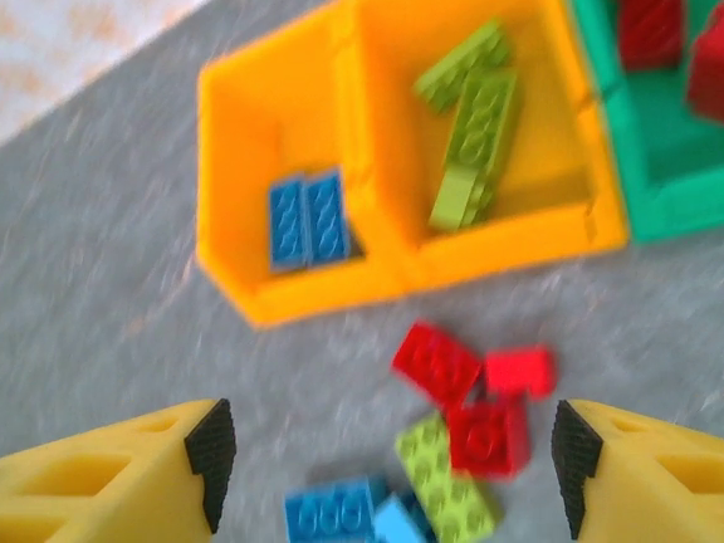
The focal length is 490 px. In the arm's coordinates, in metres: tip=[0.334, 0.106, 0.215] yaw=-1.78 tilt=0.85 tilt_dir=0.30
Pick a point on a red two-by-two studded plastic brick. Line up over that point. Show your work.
Red two-by-two studded plastic brick: at (431, 360)
Going straight down, the gripper lands at: (573, 386)
Error right in the picture ≈ -0.074 m
Error up in the picture ≈ 0.015 m
Picture right, in the arm's axes = (cos(yaw), sin(yaw)) = (cos(-1.78), sin(-1.78)) = (-0.208, -0.978)
Picture up, in the arm's axes = (-sin(yaw), cos(yaw)) = (0.978, -0.208)
Move = error right × picture right + error up × picture up = -0.074 × (-0.208, -0.978) + 0.015 × (0.978, -0.208) = (0.030, 0.069) m
New position = tip + move = (0.334, 0.106) + (0.030, 0.069) = (0.364, 0.175) m
Length of the move = √(0.030² + 0.069²) = 0.075 m
Lined up to begin with (within 0.02 m)? 0.075 ≥ 0.02, so no
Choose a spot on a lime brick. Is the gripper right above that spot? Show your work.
Lime brick: at (465, 514)
Going straight down, the gripper lands at: (573, 386)
Error right in the picture ≈ -0.055 m
Error up in the picture ≈ -0.064 m
Picture right, in the arm's axes = (cos(yaw), sin(yaw)) = (cos(-1.78), sin(-1.78)) = (-0.208, -0.978)
Picture up, in the arm's axes = (-sin(yaw), cos(yaw)) = (0.978, -0.208)
Move = error right × picture right + error up × picture up = -0.055 × (-0.208, -0.978) + (-0.064) × (0.978, -0.208) = (-0.051, 0.067) m
New position = tip + move = (0.334, 0.106) + (-0.051, 0.067) = (0.283, 0.173) m
Length of the move = √((-0.051)² + 0.067²) = 0.084 m
Lined up (within 0.02 m)? 0.084 ≥ 0.02, so no
